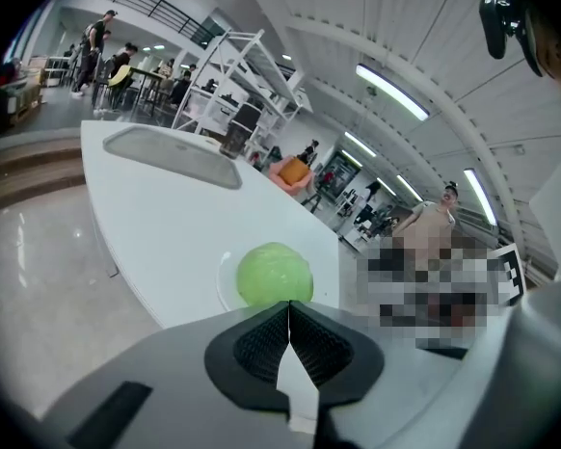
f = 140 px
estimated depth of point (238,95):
1.9 meters
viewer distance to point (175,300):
0.1 meters
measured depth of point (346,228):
3.3 meters
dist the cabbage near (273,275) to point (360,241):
3.7 meters
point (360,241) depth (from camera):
3.3 meters
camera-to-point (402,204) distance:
4.3 meters
